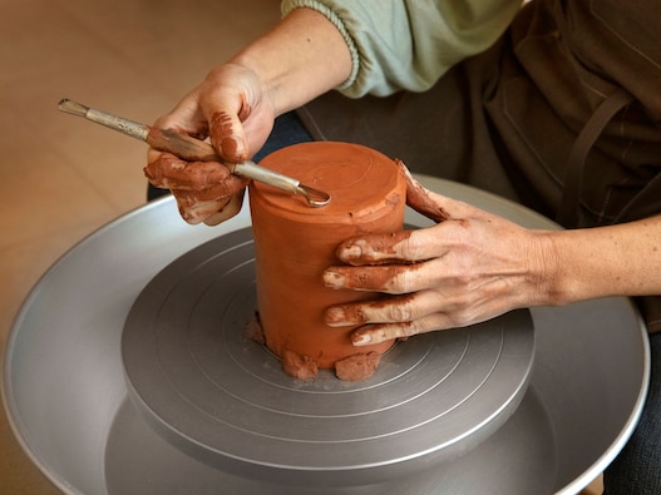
Measured from the camera, the farther of pixel (544, 412) and the pottery trimming tool is pixel (544, 412).
The camera is separated from the spinning wheel disc by 101.5 cm.
From the lens, the terracotta clay cylinder is about 97.3 cm away.
